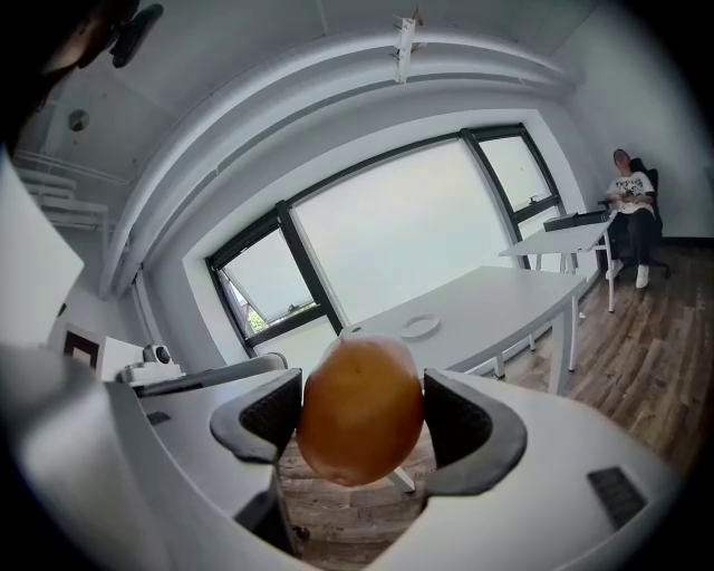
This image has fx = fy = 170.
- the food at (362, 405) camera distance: 7.7 centimeters
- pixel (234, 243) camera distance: 122.0 centimeters
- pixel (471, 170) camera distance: 110.5 centimeters
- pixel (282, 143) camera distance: 83.6 centimeters
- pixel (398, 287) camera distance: 125.3 centimeters
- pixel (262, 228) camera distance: 118.8 centimeters
